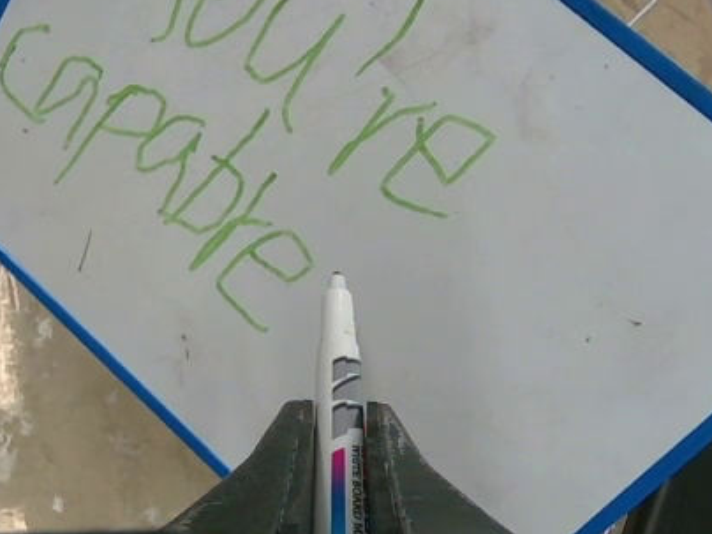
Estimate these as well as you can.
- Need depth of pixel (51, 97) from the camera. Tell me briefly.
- The estimated depth of pixel (51, 97) from the camera is 0.260 meters.
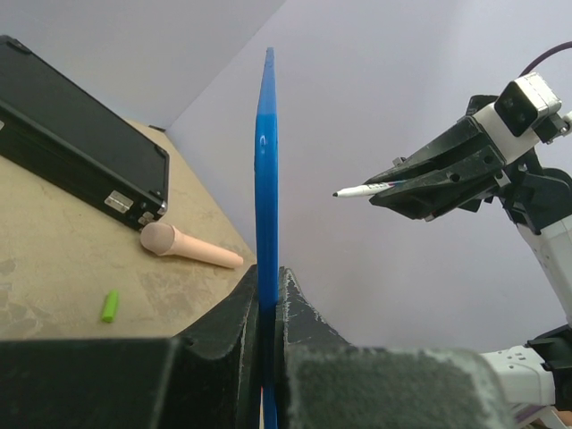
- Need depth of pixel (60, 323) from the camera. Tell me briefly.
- The estimated depth of pixel (60, 323) from the camera is 0.336 meters.
